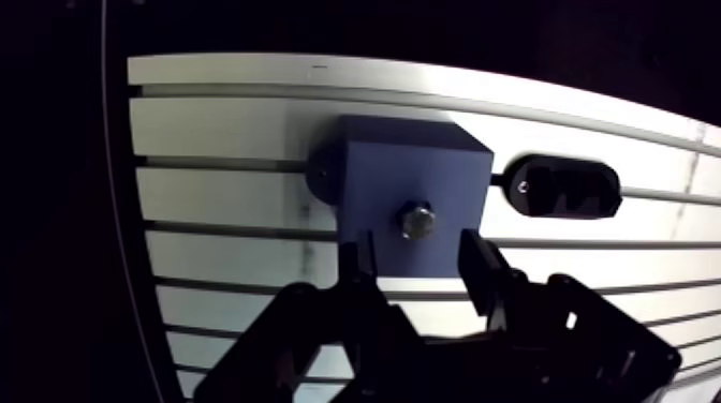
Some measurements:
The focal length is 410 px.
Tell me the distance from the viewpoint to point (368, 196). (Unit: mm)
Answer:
203 mm
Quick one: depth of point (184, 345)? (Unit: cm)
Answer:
33.2 cm
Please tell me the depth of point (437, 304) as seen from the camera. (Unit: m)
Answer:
0.320 m
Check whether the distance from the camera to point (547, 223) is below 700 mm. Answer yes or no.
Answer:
yes
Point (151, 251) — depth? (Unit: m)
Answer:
0.292 m
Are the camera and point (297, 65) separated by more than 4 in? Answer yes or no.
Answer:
yes
